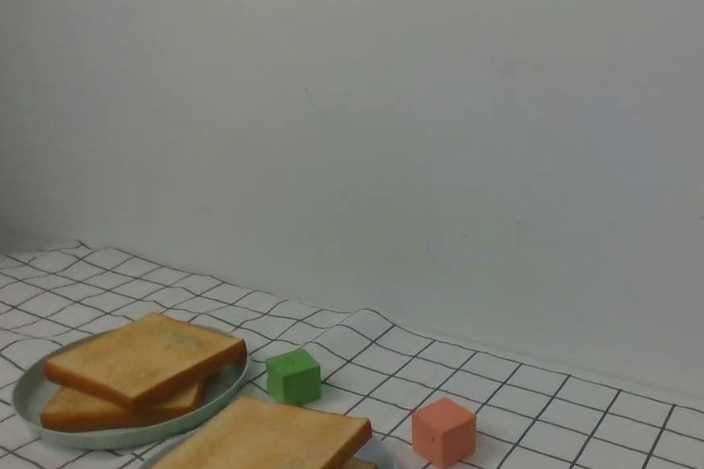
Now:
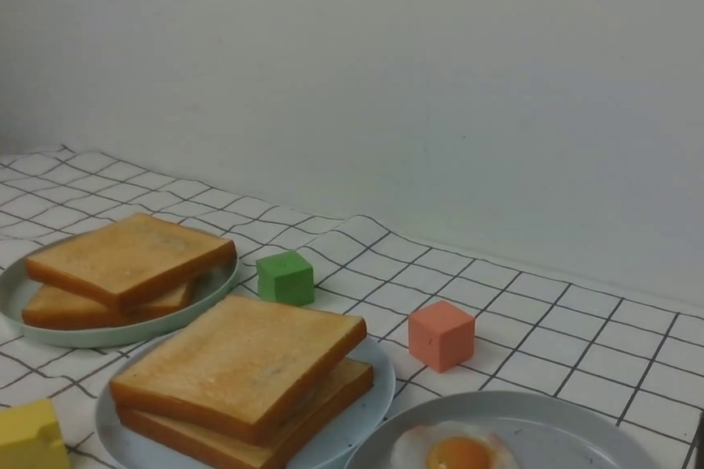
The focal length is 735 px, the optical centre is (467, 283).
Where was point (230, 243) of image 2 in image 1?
[240, 341]
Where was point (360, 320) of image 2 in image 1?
[365, 422]
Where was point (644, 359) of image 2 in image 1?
[641, 453]
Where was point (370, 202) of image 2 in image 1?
[375, 296]
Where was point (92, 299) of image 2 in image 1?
[108, 401]
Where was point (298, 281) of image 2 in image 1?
[305, 379]
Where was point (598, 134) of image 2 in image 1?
[591, 234]
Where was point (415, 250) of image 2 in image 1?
[418, 343]
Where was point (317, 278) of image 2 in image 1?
[324, 374]
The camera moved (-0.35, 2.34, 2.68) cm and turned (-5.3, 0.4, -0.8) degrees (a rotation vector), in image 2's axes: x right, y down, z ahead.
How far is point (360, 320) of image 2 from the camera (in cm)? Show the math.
Match in image 1: (365, 422)
Lens distortion: small
Without the rotation = (365, 422) rotated by (5.3, -0.4, 0.8) degrees = (360, 351)
Shift in y = 351 - 320 = 31 px
Pixels from centre = 351 - 283 = 68 px
Depth = (focal length * move down - pixels from centre * move ahead) / shift = (735 * 2.34 - 68 * 2.68) / 31 = (1719.9 - 182.24) / 31 = 1537.66 / 31 = 49.6 cm
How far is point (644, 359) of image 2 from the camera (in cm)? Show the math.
Match in image 1: (641, 453)
Lens distortion: small
Without the rotation = (641, 453) rotated by (5.3, -0.4, 0.8) degrees = (631, 385)
Shift in y = 385 - 359 = 26 px
Pixels from centre = 385 - 283 = 102 px
Depth = (focal length * move down - pixels from centre * move ahead) / shift = (735 * 2.34 - 102 * 2.68) / 26 = (1719.9 - 273.36) / 26 = 1446.54 / 26 = 55.6 cm
